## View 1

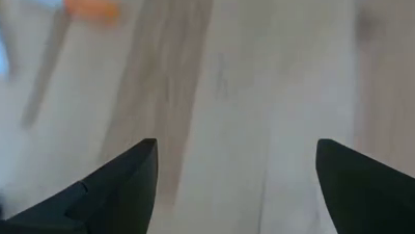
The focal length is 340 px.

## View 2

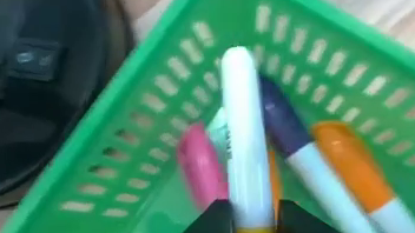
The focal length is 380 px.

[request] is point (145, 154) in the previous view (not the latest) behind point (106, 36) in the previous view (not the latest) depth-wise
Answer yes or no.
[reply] No.
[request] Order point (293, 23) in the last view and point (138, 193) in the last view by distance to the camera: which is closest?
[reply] Point (293, 23) in the last view.
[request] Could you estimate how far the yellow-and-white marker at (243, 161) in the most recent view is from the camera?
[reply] 10.1 cm.
